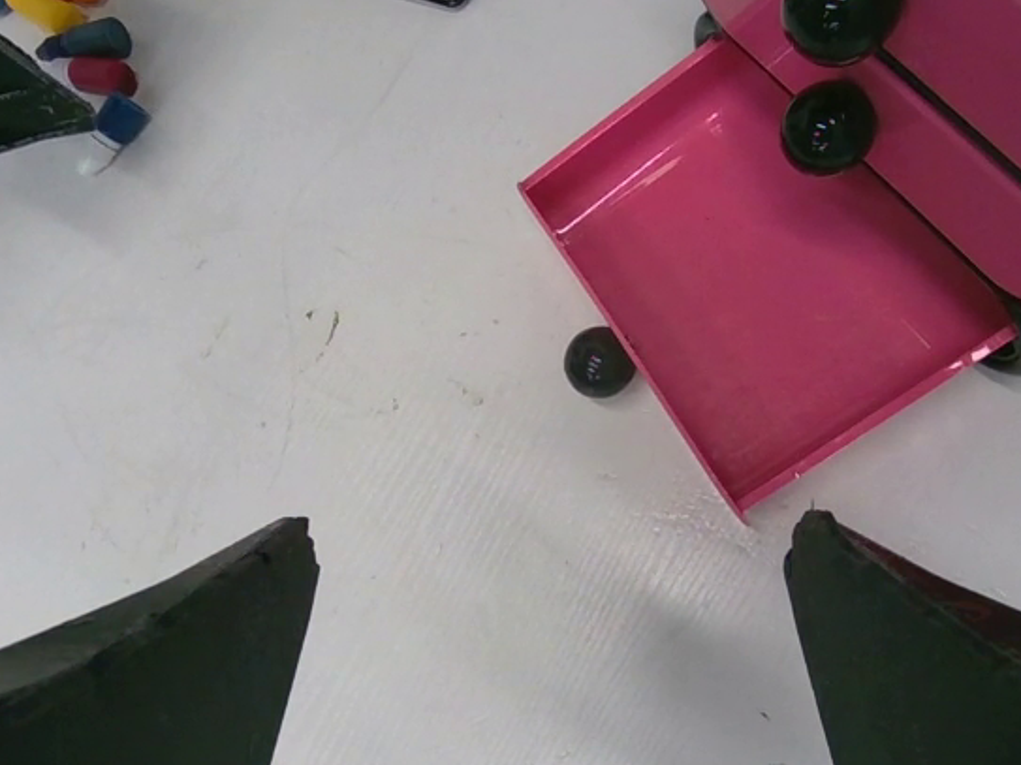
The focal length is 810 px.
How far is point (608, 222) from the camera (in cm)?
37.5
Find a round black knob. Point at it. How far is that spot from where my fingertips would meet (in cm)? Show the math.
Where the fingertips would meet: at (550, 534), depth ~ 14.9 cm
Round black knob: at (841, 36), depth ~ 20.8 cm
Ahead = object depth - fingertip depth = 20.8 - 14.9 = 5.9 cm
Right of the fingertips ~ 7.4 cm
Down from the fingertips ~ -12.1 cm
Straight-line distance = sqrt(ahead**2 + right**2 + down**2) = sqrt(5.9**2 + 7.4**2 + (-12.1)**2) = 15.4 cm
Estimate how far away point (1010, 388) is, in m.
0.325
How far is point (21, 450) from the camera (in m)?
0.445
